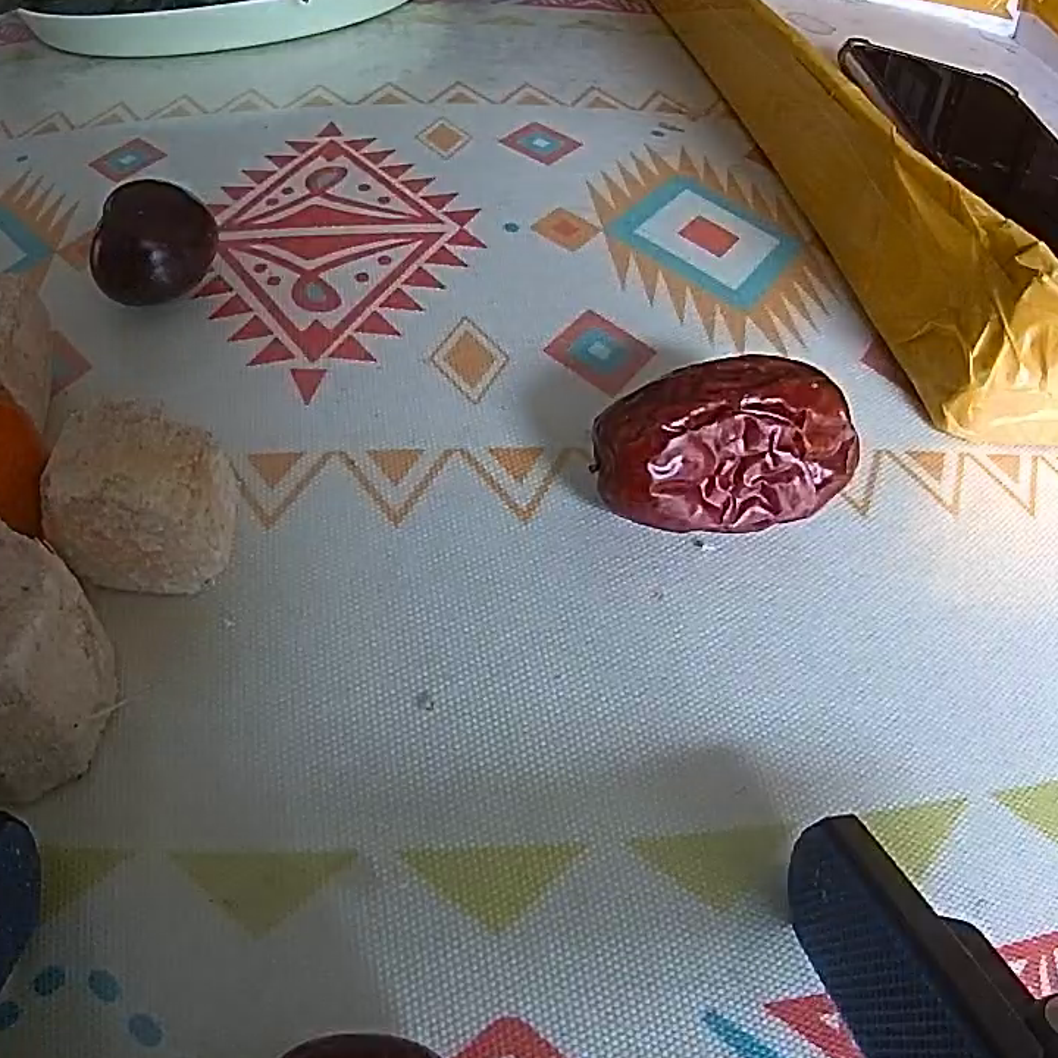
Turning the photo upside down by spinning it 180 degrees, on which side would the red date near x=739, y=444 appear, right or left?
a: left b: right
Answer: a
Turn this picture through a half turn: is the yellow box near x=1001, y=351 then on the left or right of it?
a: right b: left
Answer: b
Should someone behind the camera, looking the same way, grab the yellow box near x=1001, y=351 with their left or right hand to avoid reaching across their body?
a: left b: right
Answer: b
